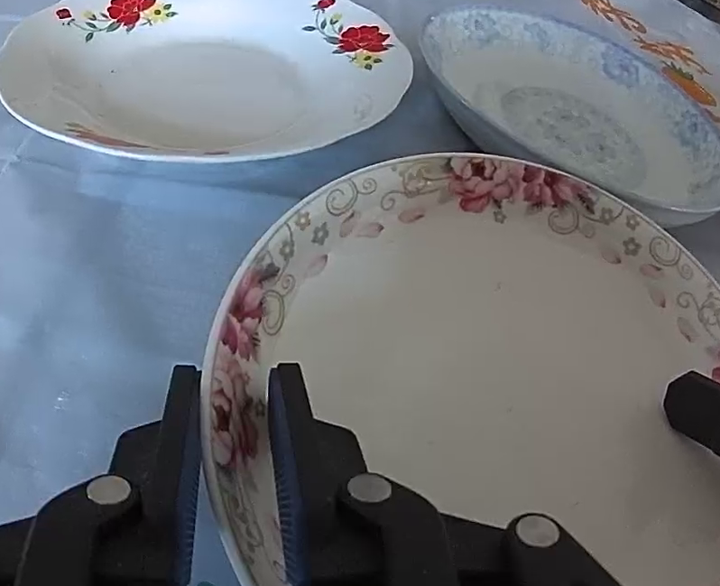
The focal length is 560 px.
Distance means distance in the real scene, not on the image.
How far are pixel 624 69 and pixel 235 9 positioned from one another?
230 millimetres

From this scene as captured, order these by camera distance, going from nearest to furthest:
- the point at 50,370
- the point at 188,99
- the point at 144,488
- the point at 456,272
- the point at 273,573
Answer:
the point at 144,488 → the point at 273,573 → the point at 50,370 → the point at 456,272 → the point at 188,99

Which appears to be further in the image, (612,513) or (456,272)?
(456,272)

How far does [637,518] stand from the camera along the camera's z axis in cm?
13.4

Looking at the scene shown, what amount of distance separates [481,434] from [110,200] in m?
0.14

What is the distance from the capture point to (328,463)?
3.56 inches

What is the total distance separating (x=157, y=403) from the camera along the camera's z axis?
5.34 inches

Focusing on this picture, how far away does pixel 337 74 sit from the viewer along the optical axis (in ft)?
0.76

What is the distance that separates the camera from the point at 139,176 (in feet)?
0.61

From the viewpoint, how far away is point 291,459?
0.09m

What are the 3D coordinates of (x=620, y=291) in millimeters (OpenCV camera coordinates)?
(93, 1, 181)

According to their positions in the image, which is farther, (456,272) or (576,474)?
(456,272)

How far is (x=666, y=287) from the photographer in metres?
0.17

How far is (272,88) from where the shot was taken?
0.23 metres

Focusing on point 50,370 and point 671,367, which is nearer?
point 50,370

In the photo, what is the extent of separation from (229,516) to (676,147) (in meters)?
0.29

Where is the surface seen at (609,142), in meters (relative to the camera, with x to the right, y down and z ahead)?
(0.133, -0.072, 0.260)

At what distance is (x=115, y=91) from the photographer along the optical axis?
0.700ft

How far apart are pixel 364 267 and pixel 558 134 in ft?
0.48

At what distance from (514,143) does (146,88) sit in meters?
0.16

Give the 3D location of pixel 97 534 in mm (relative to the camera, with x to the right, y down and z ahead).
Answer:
(-33, 34, 64)

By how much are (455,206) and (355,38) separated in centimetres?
11.2

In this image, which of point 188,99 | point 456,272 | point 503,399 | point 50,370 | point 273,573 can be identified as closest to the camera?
point 273,573
